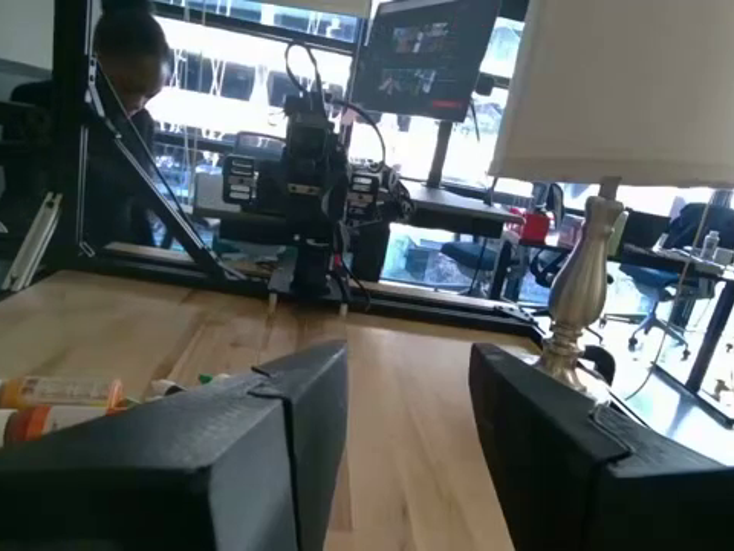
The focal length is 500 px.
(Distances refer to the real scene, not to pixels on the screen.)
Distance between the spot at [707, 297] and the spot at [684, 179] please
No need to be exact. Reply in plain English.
roughly 3.1 metres
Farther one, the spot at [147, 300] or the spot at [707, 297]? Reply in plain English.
The spot at [707, 297] is the more distant one.
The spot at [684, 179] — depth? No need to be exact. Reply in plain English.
Close to 0.4 metres.
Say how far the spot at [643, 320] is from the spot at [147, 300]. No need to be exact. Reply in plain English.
They're about 3.7 metres apart.
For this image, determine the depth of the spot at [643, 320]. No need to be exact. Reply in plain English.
3.6 metres, roughly.
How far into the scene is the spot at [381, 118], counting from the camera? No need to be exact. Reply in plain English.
Somewhere near 1.5 metres.
